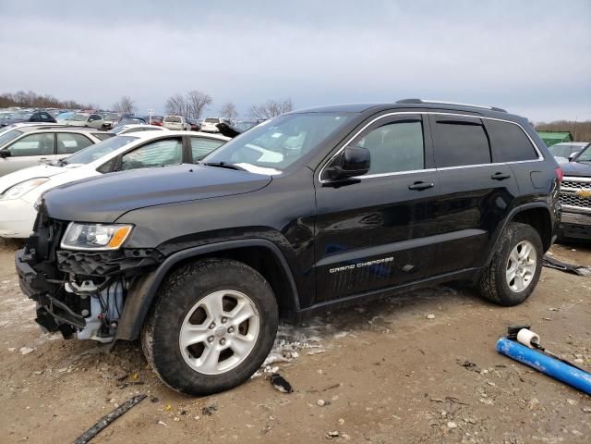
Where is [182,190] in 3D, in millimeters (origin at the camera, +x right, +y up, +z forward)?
(-681, 192, 2850)

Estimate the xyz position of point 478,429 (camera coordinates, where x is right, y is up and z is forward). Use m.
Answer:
(1.04, -1.18, 2.69)

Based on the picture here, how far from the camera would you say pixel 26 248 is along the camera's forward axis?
3014 mm

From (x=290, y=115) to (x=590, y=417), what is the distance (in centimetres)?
307

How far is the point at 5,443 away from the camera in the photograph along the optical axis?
2.51m

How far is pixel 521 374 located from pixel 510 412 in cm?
54

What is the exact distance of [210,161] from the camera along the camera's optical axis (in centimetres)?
384

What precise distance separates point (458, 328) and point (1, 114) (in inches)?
1231

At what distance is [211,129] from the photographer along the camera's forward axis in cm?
3098

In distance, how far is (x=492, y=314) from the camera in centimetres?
446

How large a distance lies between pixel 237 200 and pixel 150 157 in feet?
12.9

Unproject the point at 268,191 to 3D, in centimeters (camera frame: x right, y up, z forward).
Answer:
(-17, 19, 301)

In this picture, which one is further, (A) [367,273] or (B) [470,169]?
(B) [470,169]

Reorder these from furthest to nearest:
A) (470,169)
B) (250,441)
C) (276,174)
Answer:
(470,169), (276,174), (250,441)

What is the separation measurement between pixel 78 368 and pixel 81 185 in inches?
49.8

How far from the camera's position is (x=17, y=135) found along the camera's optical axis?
27.9 feet

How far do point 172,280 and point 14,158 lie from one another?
7016 millimetres

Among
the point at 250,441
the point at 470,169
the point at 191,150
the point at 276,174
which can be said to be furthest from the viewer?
the point at 191,150

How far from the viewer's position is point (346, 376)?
10.6 feet

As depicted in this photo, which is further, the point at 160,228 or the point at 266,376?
the point at 266,376

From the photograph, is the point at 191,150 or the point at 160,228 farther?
the point at 191,150

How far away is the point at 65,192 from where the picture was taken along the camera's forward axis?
2.98 metres

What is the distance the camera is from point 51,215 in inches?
110
